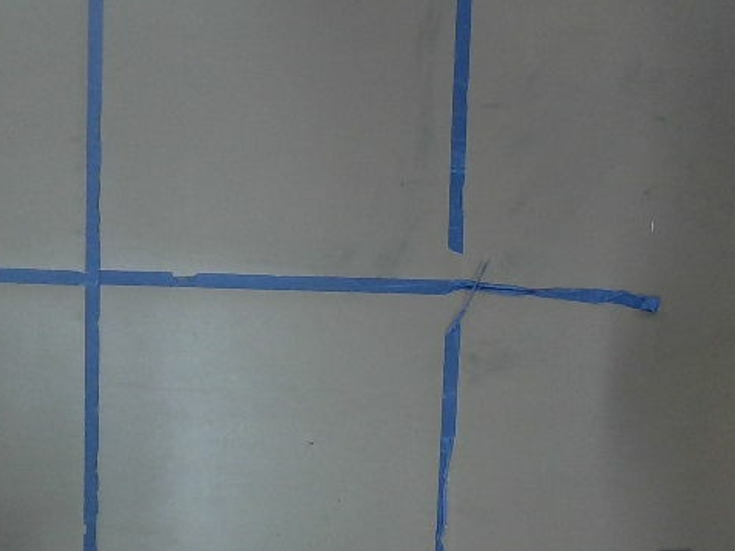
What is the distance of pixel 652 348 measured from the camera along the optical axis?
0.47m

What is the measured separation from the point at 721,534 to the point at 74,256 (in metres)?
0.48

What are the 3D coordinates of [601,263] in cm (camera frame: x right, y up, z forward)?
(15.5, 0.8, 47.5)

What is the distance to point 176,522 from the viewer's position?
49.0 cm

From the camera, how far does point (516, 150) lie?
476 millimetres

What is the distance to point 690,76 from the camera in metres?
0.47

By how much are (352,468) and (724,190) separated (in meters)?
0.31

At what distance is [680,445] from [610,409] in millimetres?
53

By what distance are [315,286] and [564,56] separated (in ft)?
0.73

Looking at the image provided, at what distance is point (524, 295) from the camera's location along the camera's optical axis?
0.48 metres

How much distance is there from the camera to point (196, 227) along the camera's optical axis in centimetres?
48.6

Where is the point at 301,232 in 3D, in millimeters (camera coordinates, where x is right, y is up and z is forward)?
(-44, 29, 483)

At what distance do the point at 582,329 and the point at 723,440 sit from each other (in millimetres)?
122

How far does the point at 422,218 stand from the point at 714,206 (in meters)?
0.19

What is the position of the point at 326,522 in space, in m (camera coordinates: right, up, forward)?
(-0.028, -0.170, 0.486)

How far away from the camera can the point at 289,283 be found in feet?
1.59

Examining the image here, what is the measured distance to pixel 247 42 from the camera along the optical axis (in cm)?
48.2

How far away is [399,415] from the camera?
48.3cm
